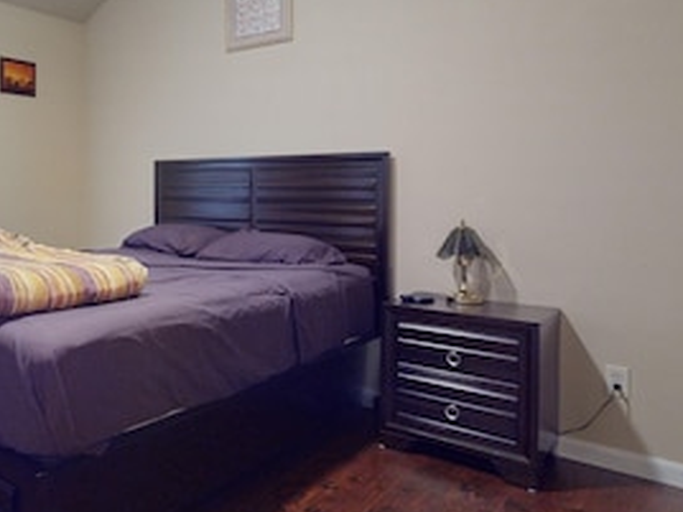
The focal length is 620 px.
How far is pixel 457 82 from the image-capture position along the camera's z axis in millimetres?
3008

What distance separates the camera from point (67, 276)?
5.75 feet

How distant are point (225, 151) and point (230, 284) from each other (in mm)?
1464

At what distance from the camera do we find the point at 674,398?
2.83 m

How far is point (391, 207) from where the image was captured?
10.5 ft

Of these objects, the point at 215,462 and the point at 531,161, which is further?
the point at 531,161

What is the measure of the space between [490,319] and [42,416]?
1.75 meters

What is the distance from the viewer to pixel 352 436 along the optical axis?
9.89 ft

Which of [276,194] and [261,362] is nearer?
[261,362]

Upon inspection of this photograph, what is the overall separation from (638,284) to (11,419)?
2360 mm

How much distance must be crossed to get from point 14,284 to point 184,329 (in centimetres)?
53

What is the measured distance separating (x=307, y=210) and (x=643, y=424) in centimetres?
161

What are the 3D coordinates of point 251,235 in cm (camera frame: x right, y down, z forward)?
(-50, -11, 327)

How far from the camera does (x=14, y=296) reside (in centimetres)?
157

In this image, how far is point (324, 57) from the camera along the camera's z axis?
3.28 meters

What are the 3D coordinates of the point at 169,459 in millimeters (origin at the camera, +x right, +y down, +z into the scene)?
(-540, 628, 1896)

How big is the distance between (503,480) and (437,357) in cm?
48

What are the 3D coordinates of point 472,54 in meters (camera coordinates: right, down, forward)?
(0.53, -0.90, 2.97)

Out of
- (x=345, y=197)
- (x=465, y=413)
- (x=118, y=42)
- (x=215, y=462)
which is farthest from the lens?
(x=118, y=42)

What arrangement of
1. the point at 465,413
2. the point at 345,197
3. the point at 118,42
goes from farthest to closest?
the point at 118,42
the point at 345,197
the point at 465,413

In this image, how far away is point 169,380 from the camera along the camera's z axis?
5.91 feet

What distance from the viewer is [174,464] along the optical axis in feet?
6.30
